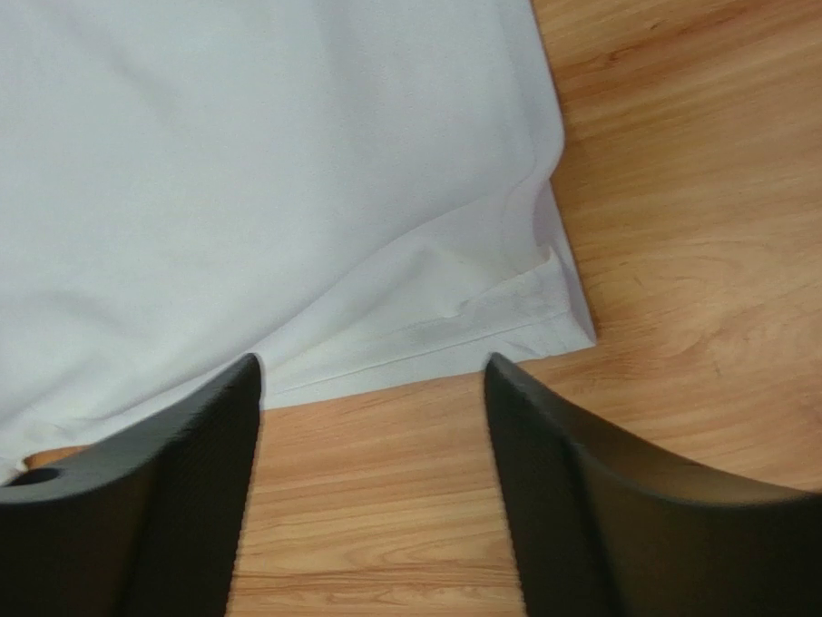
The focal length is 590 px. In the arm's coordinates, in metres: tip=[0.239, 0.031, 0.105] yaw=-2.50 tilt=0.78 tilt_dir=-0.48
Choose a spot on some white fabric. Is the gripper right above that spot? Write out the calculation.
White fabric: at (182, 166)
Spot straight below the gripper: (473, 287)
Offset right in the image ≈ -0.142 m
Offset up in the image ≈ 0.050 m
Image right, in the arm's axes = (cos(yaw), sin(yaw)) = (cos(-2.50), sin(-2.50)) = (-0.801, -0.598)
Image up, in the arm's axes = (-sin(yaw), cos(yaw)) = (0.598, -0.801)
Move = offset right · image right + offset up · image up = -0.142 · (-0.801, -0.598) + 0.050 · (0.598, -0.801) = (0.144, 0.045) m
Target = tip + move = (0.239, 0.031) + (0.144, 0.045) = (0.383, 0.076) m
Distance to move = √(0.144² + 0.045²) = 0.151 m
Lined up (within 0.02 m)? 0.151 ≥ 0.02, so no
